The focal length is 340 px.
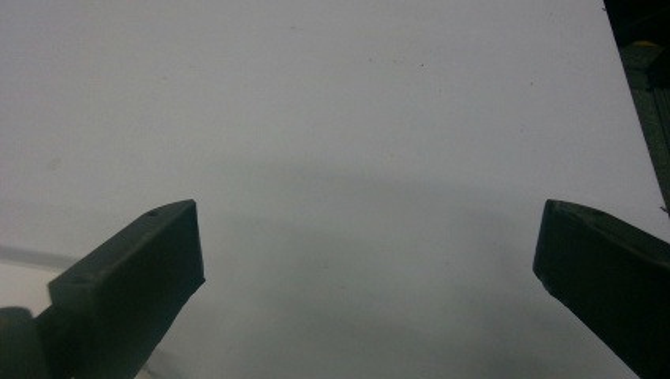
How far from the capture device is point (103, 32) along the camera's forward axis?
0.21 meters

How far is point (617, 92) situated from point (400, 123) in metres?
0.11

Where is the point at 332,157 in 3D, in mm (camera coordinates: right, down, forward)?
(-1, -14, 151)

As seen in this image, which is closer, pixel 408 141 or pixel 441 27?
pixel 408 141

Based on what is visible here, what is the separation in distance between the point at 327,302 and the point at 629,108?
0.534 ft

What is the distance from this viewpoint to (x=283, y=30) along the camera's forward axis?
20.1 cm

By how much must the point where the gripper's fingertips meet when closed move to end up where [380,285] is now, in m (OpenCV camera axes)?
(0.007, 0.027, 0.008)

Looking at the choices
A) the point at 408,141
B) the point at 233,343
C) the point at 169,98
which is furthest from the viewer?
the point at 169,98

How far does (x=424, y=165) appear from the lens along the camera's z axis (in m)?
0.15

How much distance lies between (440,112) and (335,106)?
4.9 cm

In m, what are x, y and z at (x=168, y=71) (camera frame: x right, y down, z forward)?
(-0.091, -0.064, 0.187)

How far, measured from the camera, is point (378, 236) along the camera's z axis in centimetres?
13.0

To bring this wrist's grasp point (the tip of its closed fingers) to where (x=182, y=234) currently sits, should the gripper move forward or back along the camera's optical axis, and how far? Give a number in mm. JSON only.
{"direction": "back", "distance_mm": 31}

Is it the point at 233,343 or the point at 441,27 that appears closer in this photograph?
the point at 233,343

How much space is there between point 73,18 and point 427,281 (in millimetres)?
268

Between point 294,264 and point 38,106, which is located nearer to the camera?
point 294,264

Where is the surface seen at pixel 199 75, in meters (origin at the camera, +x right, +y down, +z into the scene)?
(-0.072, -0.061, 0.184)

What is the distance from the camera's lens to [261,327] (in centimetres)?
11.5

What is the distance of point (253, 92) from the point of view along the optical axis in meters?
0.17

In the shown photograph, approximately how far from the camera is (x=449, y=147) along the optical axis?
5.91 inches

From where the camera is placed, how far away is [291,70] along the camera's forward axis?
0.596 ft

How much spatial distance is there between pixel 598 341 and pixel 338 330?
0.08 m

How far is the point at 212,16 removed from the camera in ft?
0.70

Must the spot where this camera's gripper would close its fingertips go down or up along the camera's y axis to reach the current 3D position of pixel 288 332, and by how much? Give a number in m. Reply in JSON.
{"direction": "down", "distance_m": 0.041}

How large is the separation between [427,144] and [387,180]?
2.7 centimetres

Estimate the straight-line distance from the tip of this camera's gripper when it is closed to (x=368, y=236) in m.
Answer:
0.02

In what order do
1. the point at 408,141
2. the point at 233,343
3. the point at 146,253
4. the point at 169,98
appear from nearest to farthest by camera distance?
the point at 146,253, the point at 233,343, the point at 408,141, the point at 169,98
